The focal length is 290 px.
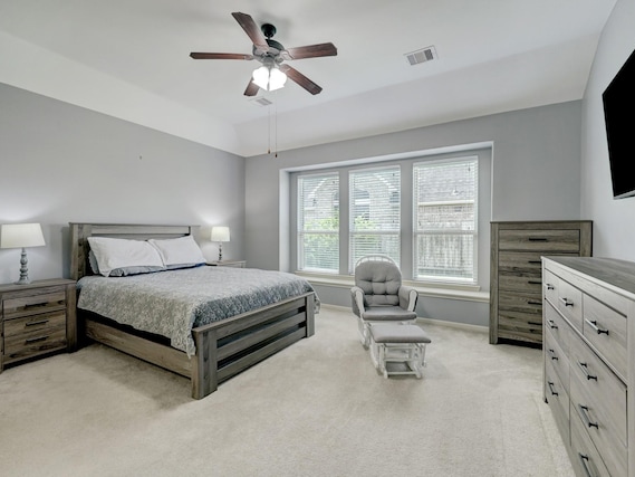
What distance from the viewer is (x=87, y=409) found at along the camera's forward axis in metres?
2.19

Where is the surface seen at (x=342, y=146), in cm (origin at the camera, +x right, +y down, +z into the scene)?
(42, -150, 475)

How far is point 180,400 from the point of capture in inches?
90.0

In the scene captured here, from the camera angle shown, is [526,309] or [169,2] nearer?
[169,2]

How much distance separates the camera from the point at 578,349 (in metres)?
1.33

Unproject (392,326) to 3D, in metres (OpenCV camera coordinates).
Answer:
(0.72, 0.84, 2.75)

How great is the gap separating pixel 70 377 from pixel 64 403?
1.70 feet

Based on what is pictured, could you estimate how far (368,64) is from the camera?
3187 mm

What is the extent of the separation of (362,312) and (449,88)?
9.32 feet

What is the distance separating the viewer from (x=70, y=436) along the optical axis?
6.26 ft

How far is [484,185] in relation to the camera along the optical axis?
393 cm

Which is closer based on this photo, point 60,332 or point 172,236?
point 60,332

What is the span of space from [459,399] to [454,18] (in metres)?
3.14

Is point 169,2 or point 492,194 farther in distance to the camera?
point 492,194

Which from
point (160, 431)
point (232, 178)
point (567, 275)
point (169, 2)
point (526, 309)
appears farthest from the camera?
point (232, 178)

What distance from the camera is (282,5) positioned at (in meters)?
2.40

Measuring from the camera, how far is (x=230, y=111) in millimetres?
4663

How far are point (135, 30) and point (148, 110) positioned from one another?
1568 millimetres

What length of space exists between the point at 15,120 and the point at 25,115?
0.34ft

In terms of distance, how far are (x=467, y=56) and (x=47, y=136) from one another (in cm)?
470

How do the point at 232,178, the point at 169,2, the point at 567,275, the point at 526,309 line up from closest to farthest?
the point at 567,275 → the point at 169,2 → the point at 526,309 → the point at 232,178

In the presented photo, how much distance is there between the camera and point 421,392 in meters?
2.29

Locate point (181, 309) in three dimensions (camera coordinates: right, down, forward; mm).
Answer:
(-1079, 571, 2378)
